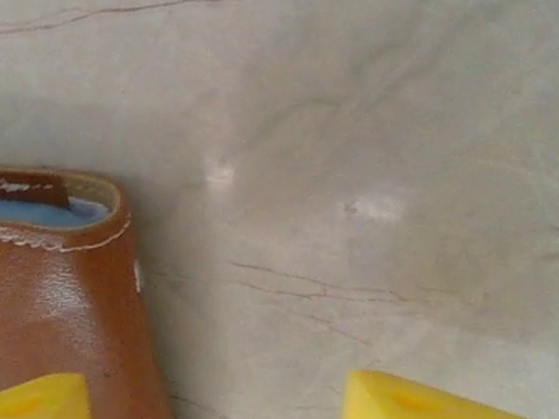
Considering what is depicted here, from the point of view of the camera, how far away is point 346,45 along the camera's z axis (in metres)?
0.088

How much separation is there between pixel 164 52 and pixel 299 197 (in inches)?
1.28

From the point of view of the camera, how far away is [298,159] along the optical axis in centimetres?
10.0

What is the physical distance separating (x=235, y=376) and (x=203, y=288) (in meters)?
0.022

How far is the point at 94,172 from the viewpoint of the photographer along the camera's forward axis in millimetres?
113

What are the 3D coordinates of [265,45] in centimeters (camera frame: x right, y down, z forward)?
(-0.2, -2.5, 9.1)

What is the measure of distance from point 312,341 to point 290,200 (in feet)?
0.099

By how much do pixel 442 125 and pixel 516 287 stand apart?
2.9 centimetres

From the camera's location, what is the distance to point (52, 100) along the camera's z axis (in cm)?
10.8

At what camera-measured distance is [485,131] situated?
0.089 m

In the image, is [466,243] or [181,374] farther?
[181,374]

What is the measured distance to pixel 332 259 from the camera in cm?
10.7

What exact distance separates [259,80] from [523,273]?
0.050 meters

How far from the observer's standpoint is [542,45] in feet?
0.266

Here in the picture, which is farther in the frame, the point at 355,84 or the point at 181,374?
the point at 181,374

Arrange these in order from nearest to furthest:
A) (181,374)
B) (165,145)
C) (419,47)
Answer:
(419,47)
(165,145)
(181,374)

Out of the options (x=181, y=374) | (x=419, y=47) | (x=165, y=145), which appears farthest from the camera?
(x=181, y=374)

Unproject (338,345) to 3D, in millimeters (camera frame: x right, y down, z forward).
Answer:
(11, 25, 116)

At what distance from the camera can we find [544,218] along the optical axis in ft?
0.305

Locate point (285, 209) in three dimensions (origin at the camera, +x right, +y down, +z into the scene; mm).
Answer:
(1, 0, 105)

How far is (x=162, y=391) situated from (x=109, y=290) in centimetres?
3.6

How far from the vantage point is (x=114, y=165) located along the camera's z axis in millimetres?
111
